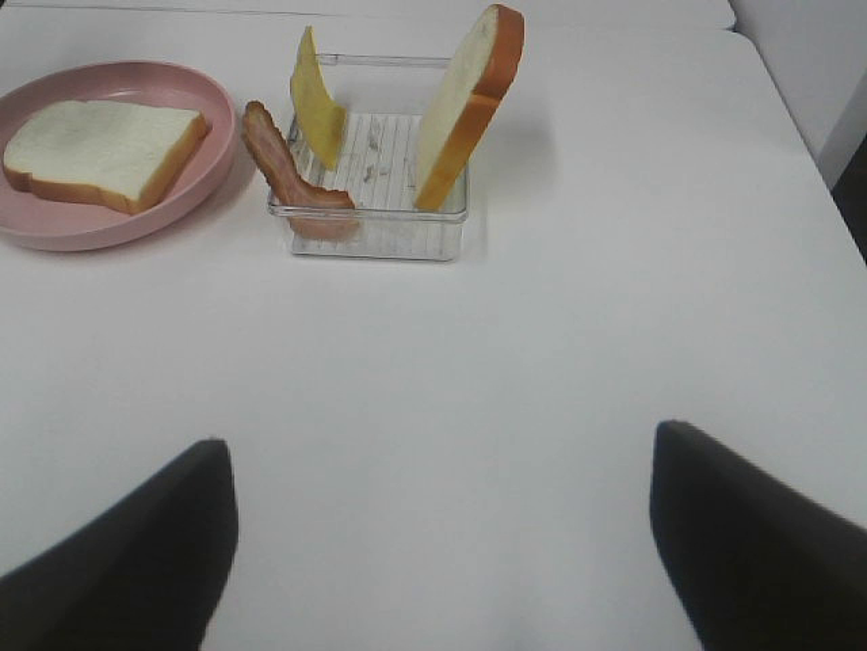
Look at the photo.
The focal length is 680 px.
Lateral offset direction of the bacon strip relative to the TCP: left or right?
Left
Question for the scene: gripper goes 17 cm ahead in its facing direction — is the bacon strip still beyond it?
Yes
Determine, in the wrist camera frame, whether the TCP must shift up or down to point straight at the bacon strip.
Up
